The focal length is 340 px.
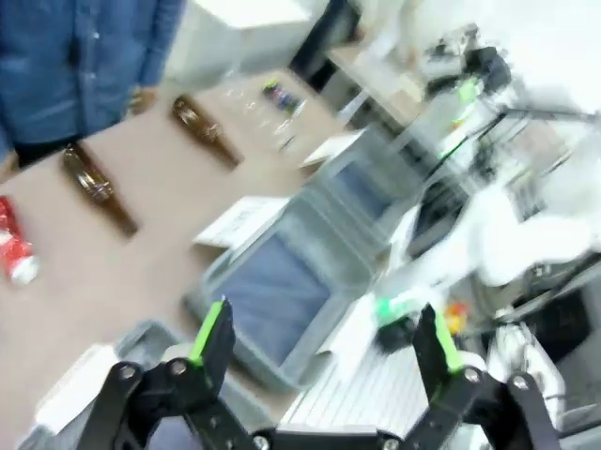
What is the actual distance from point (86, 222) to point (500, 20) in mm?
3237

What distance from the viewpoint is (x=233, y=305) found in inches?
20.83

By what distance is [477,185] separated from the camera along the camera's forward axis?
1.70 meters

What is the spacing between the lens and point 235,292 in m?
0.54

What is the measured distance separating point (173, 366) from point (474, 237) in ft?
2.54

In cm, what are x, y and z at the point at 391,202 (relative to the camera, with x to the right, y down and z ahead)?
(24.6, -7.6, 90.2)

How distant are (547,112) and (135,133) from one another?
2.681 ft

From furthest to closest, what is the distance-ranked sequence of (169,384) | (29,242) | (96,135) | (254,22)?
(254,22), (96,135), (29,242), (169,384)

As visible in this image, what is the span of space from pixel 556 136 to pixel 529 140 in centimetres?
22.4

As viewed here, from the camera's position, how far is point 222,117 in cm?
74.8

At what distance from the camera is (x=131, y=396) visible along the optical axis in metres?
0.08

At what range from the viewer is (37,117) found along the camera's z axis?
0.48 m

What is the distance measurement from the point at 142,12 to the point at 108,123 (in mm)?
265

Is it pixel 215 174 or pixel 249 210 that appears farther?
pixel 215 174

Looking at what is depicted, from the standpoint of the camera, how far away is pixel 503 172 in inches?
76.77

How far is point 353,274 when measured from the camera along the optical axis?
0.65m

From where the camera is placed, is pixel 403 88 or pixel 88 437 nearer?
pixel 88 437

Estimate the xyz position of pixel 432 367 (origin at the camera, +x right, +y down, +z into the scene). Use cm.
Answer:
(4.8, 5.0, 11.1)

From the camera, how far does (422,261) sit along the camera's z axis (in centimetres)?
87.1

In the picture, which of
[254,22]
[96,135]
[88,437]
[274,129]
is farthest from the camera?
[254,22]

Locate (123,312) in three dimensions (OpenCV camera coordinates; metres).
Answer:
(-0.260, 0.121, 0.445)

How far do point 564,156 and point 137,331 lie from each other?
9.002 ft

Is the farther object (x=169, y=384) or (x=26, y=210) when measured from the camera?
(x=26, y=210)
